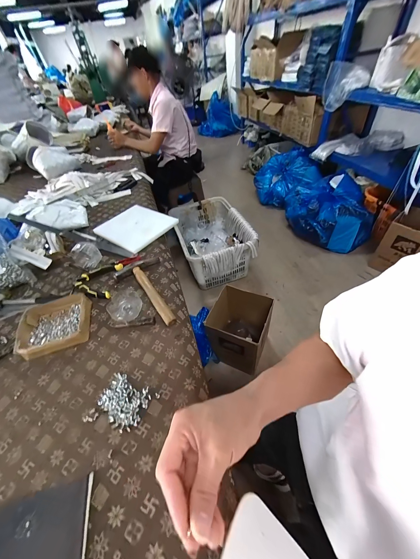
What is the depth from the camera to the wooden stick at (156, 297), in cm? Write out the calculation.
Edge pixels: (136, 267), (172, 324)
Real span across the view ≈ 17.2 cm
Apparent span = √((172 − 136)² + (324 − 267)²) = 67 px
Focal length ≈ 220 px
Depth = focal length × real span ÷ apparent span = 220 × 17.2 ÷ 67 = 56.5 cm
